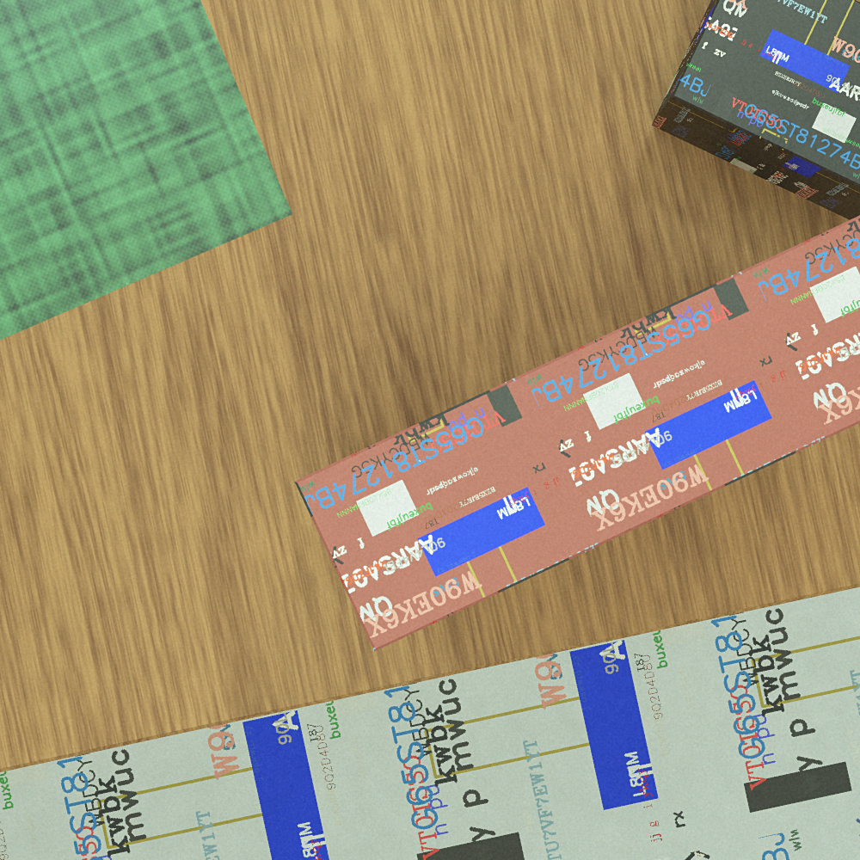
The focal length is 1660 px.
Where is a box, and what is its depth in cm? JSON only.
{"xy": [596, 440], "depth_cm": 50.5}
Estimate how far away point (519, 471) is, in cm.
50.5
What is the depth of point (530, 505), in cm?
50.5
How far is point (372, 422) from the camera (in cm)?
76.6
